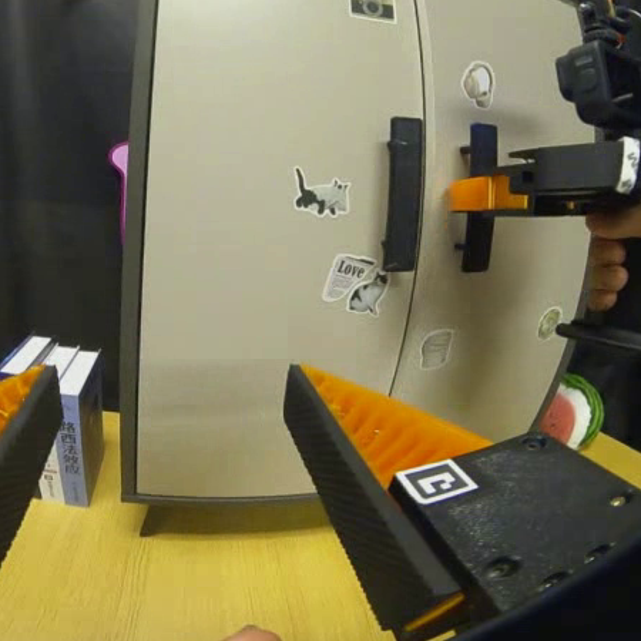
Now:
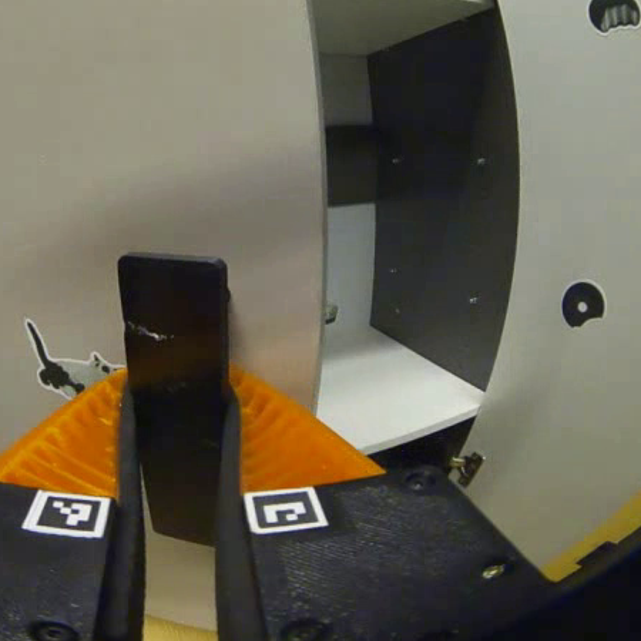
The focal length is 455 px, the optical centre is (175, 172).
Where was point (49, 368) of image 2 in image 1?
[296, 202]
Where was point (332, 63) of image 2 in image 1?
hidden
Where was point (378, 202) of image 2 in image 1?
hidden
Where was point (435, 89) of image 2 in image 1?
hidden
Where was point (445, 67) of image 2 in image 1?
hidden
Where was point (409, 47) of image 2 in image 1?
hidden
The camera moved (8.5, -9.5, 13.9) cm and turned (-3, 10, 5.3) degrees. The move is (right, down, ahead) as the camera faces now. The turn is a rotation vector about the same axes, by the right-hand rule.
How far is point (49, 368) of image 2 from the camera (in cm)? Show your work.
In image 1: (296, 202)
Lens distortion: too large to triangulate
Depth ≈ 17.7 cm
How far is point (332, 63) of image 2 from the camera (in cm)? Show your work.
In image 1: hidden, so can't triangulate
Depth ≈ 58.5 cm
